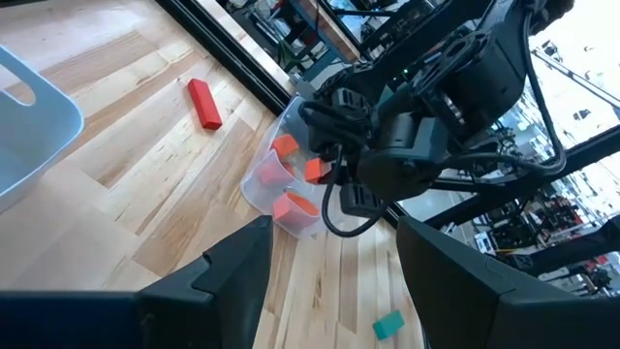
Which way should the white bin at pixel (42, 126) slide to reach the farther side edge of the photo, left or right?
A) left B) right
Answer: B
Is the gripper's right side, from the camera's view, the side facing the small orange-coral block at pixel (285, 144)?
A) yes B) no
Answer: B
